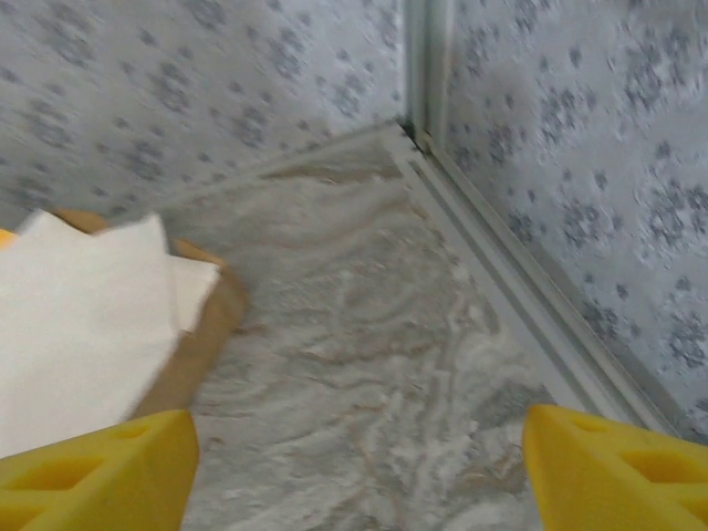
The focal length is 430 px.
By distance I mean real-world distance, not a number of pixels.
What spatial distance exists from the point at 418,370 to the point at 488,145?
9.78 inches

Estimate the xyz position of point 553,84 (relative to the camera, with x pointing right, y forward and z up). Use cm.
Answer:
(14.9, 32.2, 13.6)

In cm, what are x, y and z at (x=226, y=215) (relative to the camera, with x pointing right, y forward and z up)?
(-13.1, 43.7, 5.2)

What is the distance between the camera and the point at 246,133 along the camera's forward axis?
0.474 metres

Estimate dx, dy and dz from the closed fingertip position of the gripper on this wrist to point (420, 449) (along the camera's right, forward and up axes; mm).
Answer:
(42, 192, -86)

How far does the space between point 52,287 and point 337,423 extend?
0.825ft

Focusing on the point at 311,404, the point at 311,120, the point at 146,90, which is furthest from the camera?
the point at 311,120

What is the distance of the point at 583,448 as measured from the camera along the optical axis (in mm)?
71

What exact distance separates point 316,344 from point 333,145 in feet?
0.862

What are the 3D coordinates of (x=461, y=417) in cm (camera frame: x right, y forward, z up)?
(7.3, 29.5, -10.4)

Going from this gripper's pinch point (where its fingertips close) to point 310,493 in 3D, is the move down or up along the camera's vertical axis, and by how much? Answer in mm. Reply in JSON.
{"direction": "down", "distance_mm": 111}

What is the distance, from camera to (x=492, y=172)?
17.64 inches

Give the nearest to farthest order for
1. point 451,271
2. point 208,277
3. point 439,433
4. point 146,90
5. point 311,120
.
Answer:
point 439,433 < point 208,277 < point 451,271 < point 146,90 < point 311,120

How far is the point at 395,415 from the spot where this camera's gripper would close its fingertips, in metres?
0.220

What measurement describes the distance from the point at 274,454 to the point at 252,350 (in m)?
0.083

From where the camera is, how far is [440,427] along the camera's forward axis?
0.293m

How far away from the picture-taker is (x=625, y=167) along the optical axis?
285 millimetres

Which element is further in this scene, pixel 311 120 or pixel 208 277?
pixel 311 120

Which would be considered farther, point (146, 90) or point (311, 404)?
point (146, 90)

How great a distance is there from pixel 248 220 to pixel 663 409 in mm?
382

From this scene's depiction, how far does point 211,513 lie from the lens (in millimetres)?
275

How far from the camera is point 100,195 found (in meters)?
0.463

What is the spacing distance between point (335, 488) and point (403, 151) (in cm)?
35.8

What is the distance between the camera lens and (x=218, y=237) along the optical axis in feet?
1.378

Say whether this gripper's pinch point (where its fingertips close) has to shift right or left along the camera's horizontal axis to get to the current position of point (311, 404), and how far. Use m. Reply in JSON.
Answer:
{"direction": "left", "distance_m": 0.033}

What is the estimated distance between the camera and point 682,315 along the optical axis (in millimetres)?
283

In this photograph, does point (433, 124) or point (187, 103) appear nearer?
point (187, 103)
